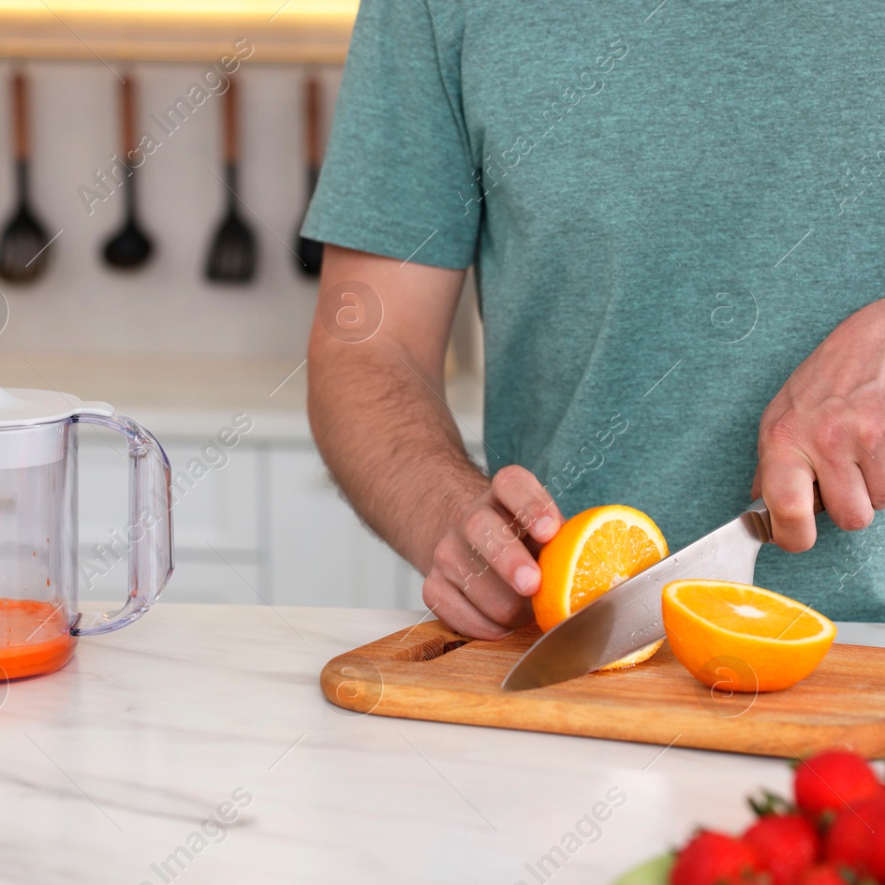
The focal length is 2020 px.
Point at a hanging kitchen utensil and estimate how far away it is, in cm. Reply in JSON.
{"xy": [22, 222], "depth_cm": 261.4}
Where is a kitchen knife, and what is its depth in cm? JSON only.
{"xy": [641, 602], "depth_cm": 107.0}
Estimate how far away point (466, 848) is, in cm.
86.5
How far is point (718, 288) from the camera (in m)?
1.313
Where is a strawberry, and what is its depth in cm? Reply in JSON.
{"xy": [883, 842], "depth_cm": 74.0}
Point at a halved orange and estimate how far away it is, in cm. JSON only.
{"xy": [744, 636], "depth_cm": 99.7}
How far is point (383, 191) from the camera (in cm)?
139.7
